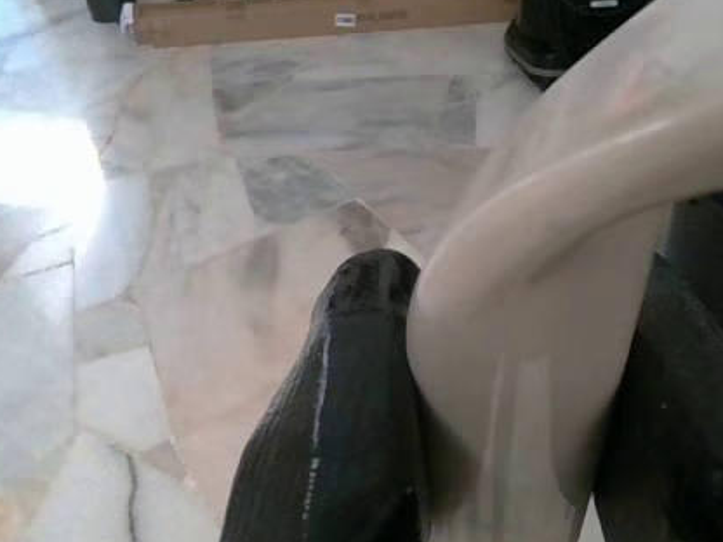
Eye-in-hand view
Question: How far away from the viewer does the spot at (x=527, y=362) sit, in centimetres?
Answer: 6.0

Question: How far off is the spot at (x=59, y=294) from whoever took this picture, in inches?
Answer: 45.2

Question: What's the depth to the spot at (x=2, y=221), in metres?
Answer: 1.308

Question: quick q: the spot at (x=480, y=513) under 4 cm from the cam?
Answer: no

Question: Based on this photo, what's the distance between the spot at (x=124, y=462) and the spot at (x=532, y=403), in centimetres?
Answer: 92.2

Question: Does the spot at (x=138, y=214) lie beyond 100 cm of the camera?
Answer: yes

